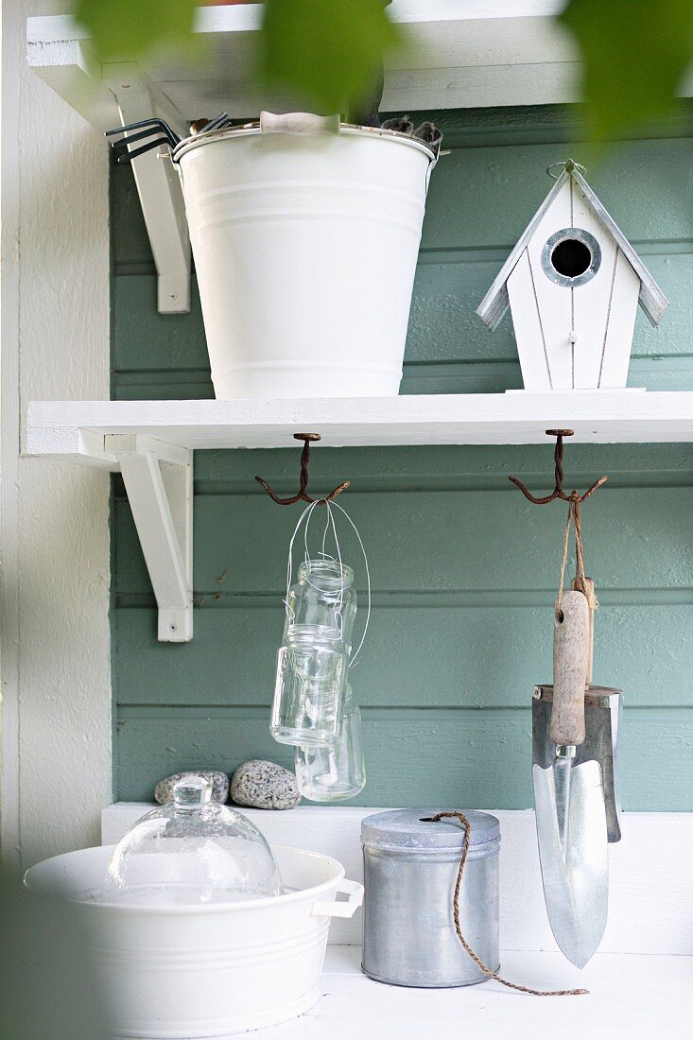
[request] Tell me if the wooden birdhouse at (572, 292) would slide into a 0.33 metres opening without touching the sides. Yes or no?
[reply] Yes.
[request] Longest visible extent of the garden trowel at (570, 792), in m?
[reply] About 0.32 metres.
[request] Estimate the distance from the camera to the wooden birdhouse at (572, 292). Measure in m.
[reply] About 1.38 metres.
